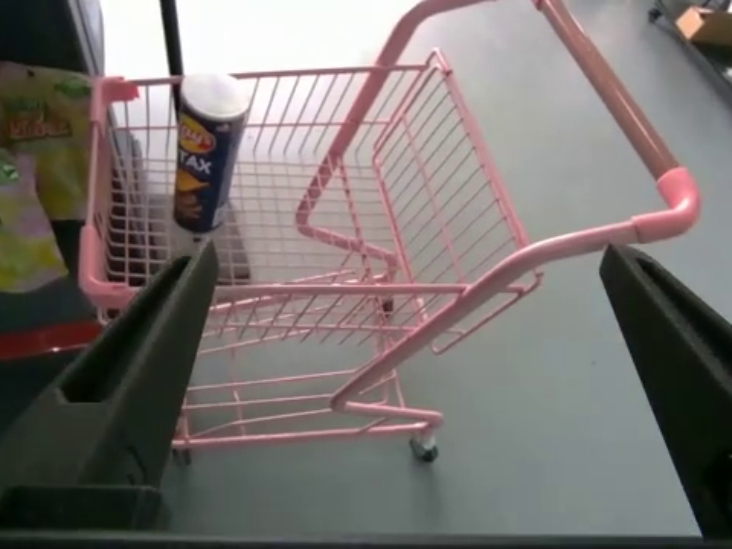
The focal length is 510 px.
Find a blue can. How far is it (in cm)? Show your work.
Position in the image: (206, 153)
Opposite edges: (176, 151), (236, 154)
Size in pixels = sqrt((236 - 176)^2 + (154 - 151)^2) = 60 px
Real size: about 6.6 cm
Distance = focal length * real size / size in pixels = 510 * 6.6 / 60 = 56.1 cm
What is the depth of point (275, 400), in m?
1.12
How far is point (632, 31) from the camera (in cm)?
263.6
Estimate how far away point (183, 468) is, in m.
1.07
